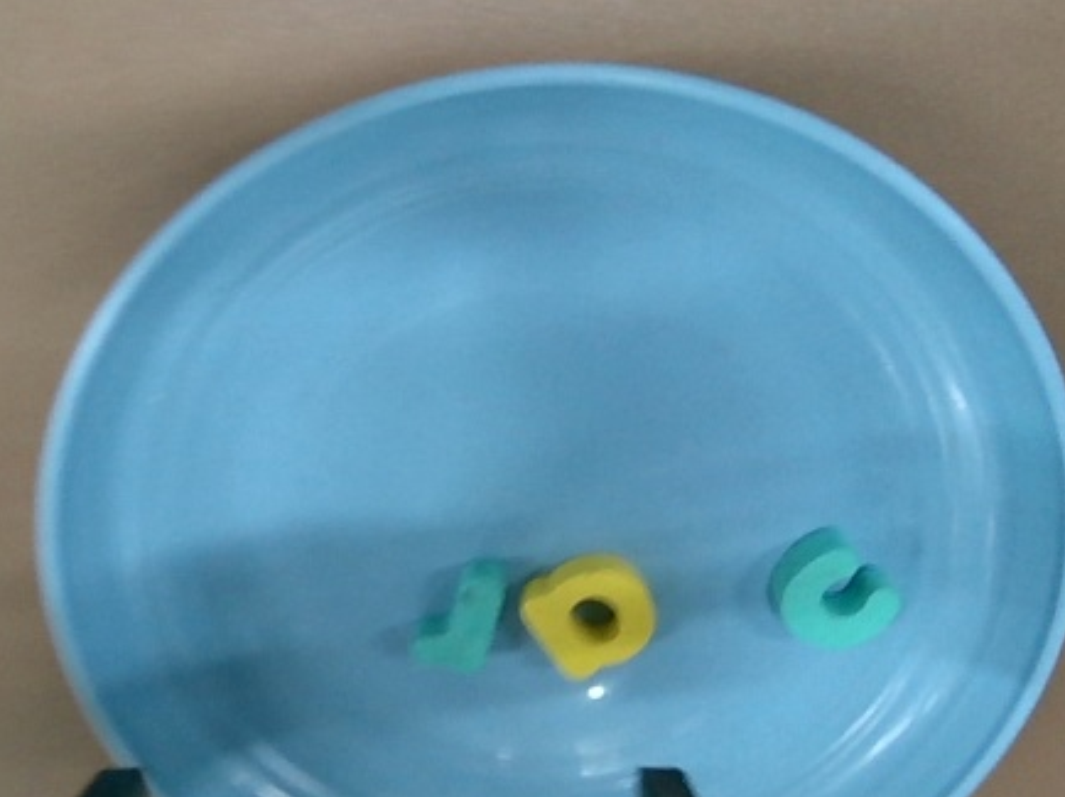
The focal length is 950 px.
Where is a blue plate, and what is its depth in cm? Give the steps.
Location: (531, 317)
Opposite edges: (70, 675), (1047, 346)
Size in the image = √((1047 - 70)² + (675 - 346)²) = 1031 px
Physical size ≈ 19.1 cm
Distance = focal length × physical size / size in the image = 950 × 19.1 / 1031 = 17.6 cm
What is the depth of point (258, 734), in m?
0.214
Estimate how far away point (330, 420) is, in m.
0.191
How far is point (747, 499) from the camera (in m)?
0.194
